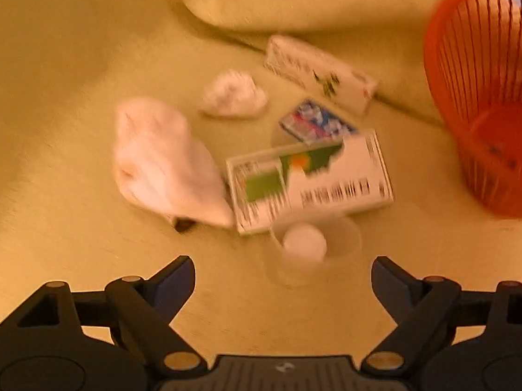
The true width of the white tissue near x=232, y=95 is 5.6 cm.
